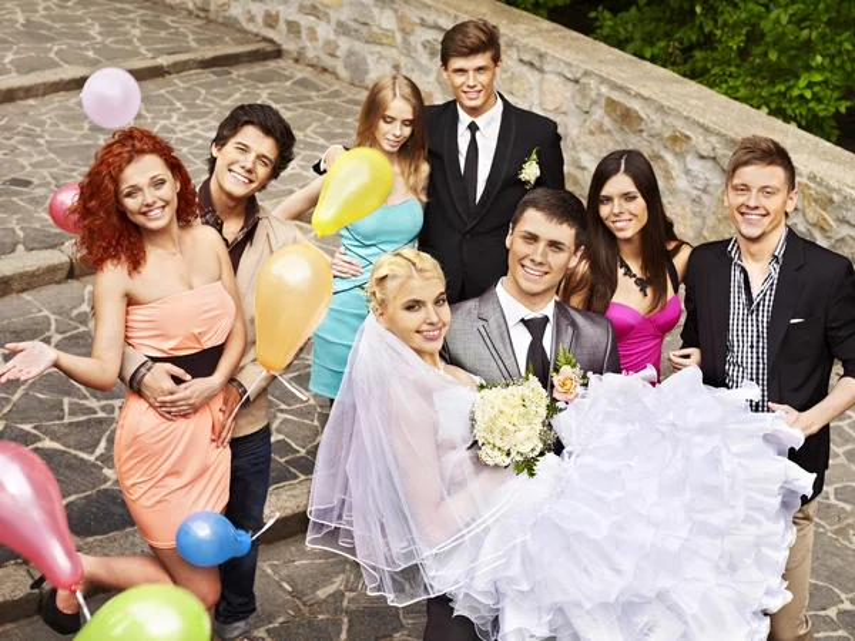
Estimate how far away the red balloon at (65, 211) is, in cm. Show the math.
Endpoints: (71, 182), (68, 234)
True size ~ 19.6 cm
Size in pixels = sqrt((71 - 68)**2 + (234 - 182)**2) = 52 px
Focal length ~ 1270 px
Distance = focal length * true size / size in pixels = 1270 * 19.6 / 52 = 478.7 cm
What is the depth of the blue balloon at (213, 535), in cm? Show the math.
Endpoints: (175, 538), (252, 539)
True size ~ 23.6 cm
Size in pixels = sqrt((252 - 175)**2 + (539 - 538)**2) = 77 px
Distance = focal length * true size / size in pixels = 1270 * 23.6 / 77 = 389.2 cm
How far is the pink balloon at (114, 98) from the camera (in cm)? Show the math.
Endpoints: (110, 67), (110, 130)
True size ~ 25.6 cm
Size in pixels = 130 - 67 = 63 px
Distance = focal length * true size / size in pixels = 1270 * 25.6 / 63 = 516.1 cm
